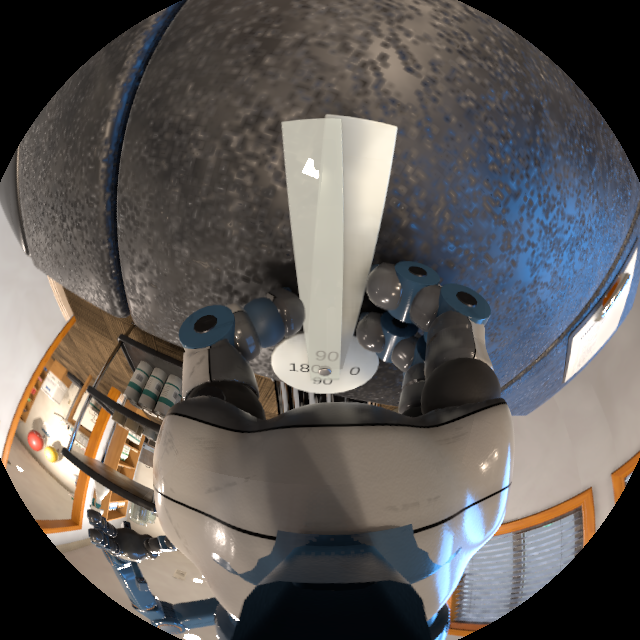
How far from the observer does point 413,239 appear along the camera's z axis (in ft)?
0.28

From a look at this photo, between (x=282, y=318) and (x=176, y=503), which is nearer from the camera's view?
(x=176, y=503)

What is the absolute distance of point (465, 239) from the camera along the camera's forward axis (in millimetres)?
83

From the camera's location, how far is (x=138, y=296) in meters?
0.11

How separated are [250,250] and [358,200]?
0.06 meters

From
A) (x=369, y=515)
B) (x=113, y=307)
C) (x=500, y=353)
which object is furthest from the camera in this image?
(x=500, y=353)

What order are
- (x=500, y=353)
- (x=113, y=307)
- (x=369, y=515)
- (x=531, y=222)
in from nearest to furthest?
(x=369, y=515) < (x=531, y=222) < (x=113, y=307) < (x=500, y=353)

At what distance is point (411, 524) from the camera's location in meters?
0.02

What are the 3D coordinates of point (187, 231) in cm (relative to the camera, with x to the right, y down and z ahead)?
(-6.7, -4.5, 8.5)

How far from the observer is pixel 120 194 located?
65mm

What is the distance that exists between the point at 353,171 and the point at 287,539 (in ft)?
0.34

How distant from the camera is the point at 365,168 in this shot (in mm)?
65

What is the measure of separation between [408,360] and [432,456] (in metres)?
0.07

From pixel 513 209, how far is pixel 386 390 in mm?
175

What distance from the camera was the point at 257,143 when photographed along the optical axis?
0.06 m

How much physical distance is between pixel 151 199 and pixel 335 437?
0.420 feet

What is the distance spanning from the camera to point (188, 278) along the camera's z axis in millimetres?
104

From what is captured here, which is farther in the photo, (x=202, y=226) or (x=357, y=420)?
(x=202, y=226)

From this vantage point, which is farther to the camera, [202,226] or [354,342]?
[354,342]

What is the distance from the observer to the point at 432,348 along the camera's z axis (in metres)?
0.06

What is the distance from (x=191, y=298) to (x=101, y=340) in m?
1.92

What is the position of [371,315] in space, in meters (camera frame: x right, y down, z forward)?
(0.027, -0.002, 0.109)

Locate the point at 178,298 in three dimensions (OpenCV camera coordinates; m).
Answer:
(-0.092, -0.014, 0.114)
